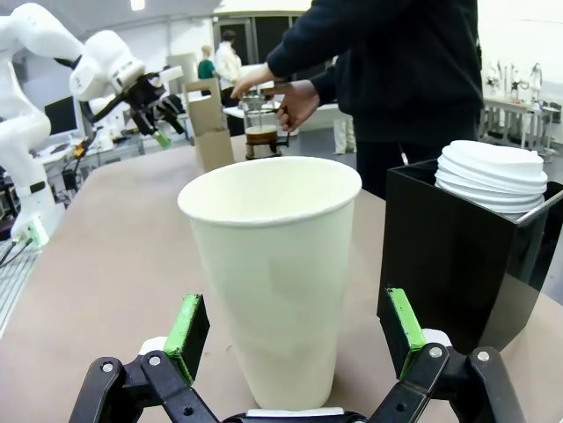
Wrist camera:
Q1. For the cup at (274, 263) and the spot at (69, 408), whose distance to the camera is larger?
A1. The spot at (69, 408).

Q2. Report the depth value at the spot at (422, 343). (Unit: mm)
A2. Approx. 93 mm.

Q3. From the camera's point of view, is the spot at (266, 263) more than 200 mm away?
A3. No.

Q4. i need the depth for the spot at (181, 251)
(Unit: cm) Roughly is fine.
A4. Approx. 43 cm.

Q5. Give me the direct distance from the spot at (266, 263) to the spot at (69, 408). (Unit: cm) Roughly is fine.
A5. Approx. 24 cm.

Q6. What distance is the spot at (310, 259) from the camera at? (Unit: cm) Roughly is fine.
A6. Approx. 13 cm.

